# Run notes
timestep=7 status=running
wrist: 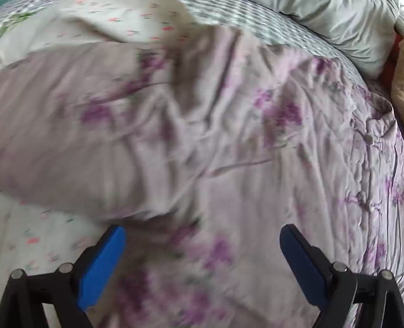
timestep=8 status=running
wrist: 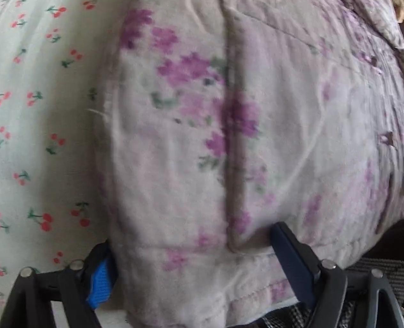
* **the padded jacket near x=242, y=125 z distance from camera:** 8.6 centimetres
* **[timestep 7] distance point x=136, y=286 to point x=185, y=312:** 4.3 centimetres
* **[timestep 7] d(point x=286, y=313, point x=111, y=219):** 17.5 centimetres
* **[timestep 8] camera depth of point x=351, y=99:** 12.4 centimetres
